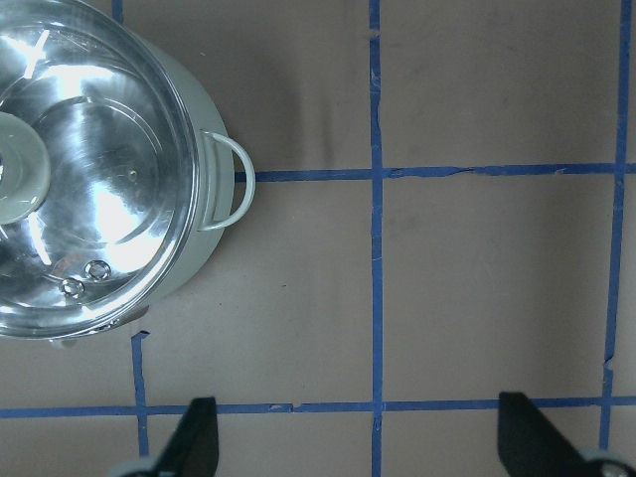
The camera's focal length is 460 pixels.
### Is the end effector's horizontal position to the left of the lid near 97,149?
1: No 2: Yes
1

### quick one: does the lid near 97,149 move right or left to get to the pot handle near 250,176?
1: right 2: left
1

